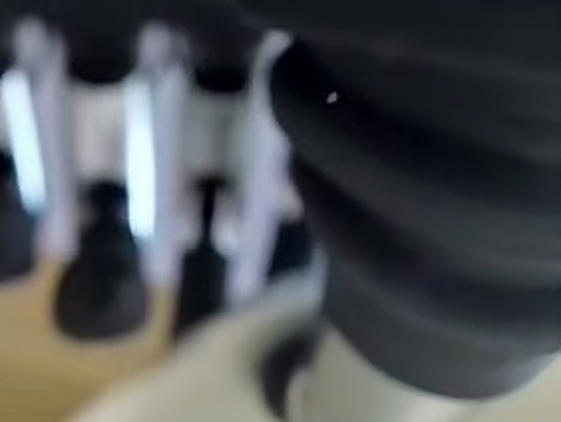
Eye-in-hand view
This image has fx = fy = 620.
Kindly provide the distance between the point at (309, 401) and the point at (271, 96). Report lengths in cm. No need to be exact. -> ~5 cm
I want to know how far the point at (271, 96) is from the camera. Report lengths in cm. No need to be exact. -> ~8 cm
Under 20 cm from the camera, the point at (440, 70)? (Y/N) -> Y
